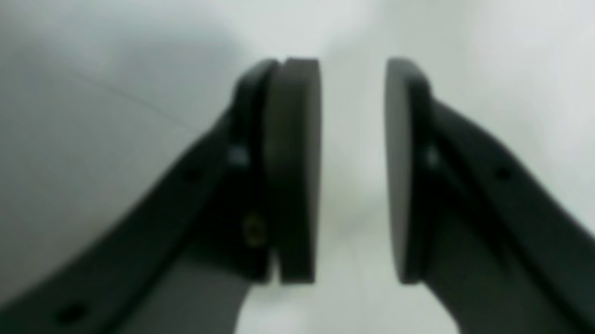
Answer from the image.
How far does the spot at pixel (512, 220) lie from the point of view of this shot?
6.9 centimeters
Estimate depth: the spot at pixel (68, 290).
6.5 centimeters
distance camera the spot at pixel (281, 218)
9.0 centimeters
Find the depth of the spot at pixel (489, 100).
17.8 centimeters
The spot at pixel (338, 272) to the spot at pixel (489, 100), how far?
7.8 centimeters
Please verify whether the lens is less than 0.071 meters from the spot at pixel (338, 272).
nope
